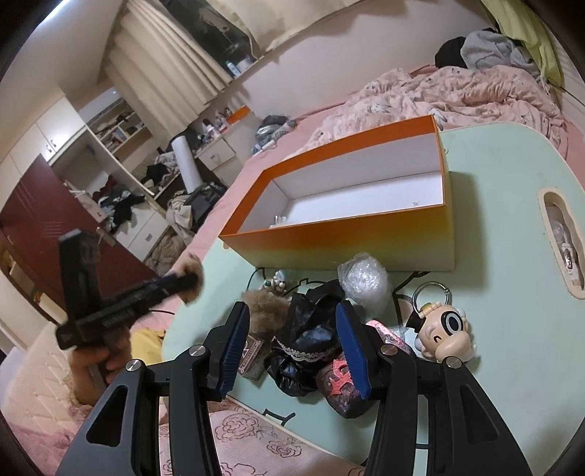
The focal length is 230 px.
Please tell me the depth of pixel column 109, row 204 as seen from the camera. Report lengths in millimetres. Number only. 1628
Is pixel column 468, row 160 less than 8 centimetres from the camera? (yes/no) No
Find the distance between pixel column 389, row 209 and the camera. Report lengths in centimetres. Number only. 22.2
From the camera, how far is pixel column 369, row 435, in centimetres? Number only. 10.5
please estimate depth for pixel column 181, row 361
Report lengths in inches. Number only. 2.6
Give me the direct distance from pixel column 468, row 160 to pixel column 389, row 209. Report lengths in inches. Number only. 4.6
